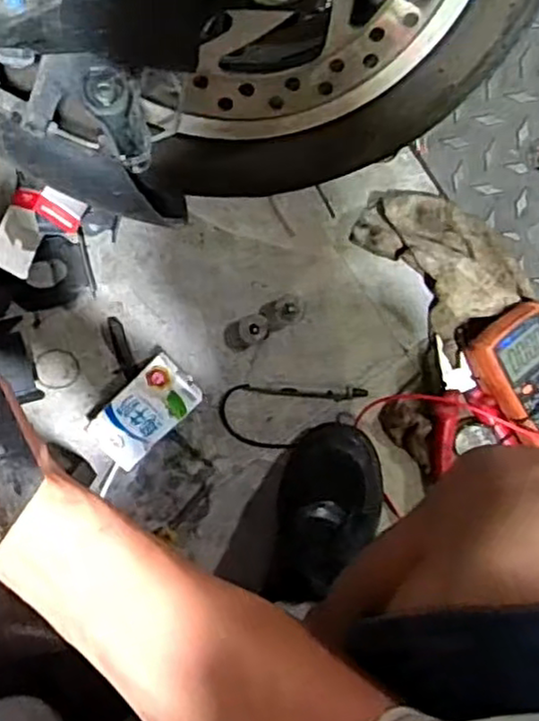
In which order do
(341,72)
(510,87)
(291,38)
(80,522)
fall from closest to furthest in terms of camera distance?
(341,72)
(291,38)
(80,522)
(510,87)

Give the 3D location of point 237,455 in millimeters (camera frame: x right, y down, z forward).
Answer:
(-35, 102, 780)

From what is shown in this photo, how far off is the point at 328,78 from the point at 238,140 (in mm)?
49

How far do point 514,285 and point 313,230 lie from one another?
0.721 ft

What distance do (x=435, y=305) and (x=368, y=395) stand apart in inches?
4.75

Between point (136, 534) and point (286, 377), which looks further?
point (286, 377)

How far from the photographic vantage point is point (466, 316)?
744 mm

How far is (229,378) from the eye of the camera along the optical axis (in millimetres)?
766

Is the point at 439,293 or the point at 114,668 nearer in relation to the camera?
the point at 114,668

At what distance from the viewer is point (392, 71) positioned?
0.903 feet

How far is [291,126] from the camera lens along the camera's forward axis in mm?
289

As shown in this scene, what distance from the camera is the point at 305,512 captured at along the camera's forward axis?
0.733m

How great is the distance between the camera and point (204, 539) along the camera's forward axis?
786mm

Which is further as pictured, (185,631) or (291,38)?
(185,631)

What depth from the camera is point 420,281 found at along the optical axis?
759 millimetres

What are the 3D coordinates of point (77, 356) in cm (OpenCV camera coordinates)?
(-20.2, -0.5, 74.7)

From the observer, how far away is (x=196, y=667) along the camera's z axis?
39.0 centimetres

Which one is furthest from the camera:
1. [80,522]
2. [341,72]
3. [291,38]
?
[80,522]

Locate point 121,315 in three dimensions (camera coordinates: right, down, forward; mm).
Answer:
(-156, -48, 746)

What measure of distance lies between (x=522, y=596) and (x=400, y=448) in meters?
0.439

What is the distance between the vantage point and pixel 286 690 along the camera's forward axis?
0.388 metres

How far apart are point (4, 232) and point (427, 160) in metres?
0.436

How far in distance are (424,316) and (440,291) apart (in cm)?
4.2
